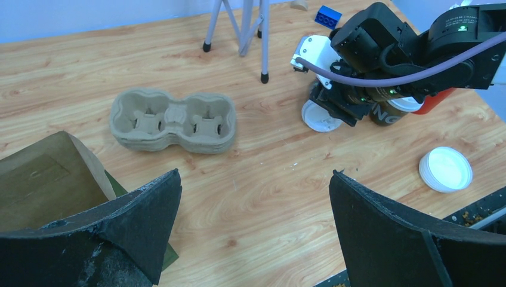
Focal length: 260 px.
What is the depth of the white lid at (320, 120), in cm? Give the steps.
Physical span ≈ 8.6 cm
Edges: (302, 108), (334, 129)
Span in pixels = √((334 − 302)² + (129 − 108)²) = 38 px
Depth = focal length × physical span ÷ span in pixels = 260 × 8.6 ÷ 38 = 58.8 cm
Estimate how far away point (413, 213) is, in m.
0.090
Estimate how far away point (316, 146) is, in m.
0.556
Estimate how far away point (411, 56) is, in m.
0.295
